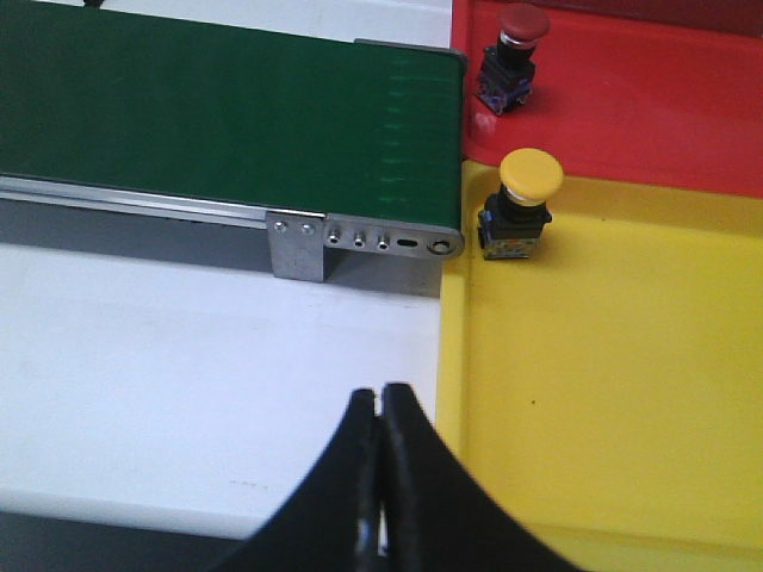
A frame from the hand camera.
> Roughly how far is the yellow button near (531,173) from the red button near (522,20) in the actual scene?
They're about 14.7 cm apart.
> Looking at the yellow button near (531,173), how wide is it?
I'd estimate 3.6 cm.
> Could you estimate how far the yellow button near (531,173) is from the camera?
It's 34.5 cm away.
